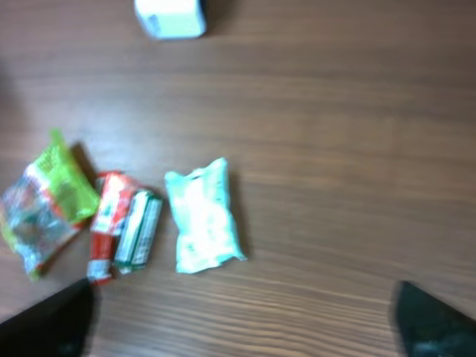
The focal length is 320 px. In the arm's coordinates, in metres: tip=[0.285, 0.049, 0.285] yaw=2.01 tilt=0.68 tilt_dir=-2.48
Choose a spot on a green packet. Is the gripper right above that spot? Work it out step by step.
Green packet: at (42, 209)
Where the gripper would land: (290, 265)
Offset right in the image ~ -0.340 m
Offset up in the image ~ 0.071 m
Image right, in the arm's axes = (cos(yaw), sin(yaw)) = (cos(2.01), sin(2.01)) = (-0.425, 0.905)
Image up, in the arm's axes = (-sin(yaw), cos(yaw)) = (-0.905, -0.425)
Move = offset right * image right + offset up * image up = -0.340 * (-0.425, 0.905) + 0.071 * (-0.905, -0.425) = (0.080, -0.338) m
Goal = tip + move = (0.285, 0.049) + (0.080, -0.338) = (0.365, -0.289) m
Length of the move = sqrt(0.080**2 + (-0.338)**2) = 0.347 m
Lined up (within 0.02 m)? 0.347 >= 0.02, so no
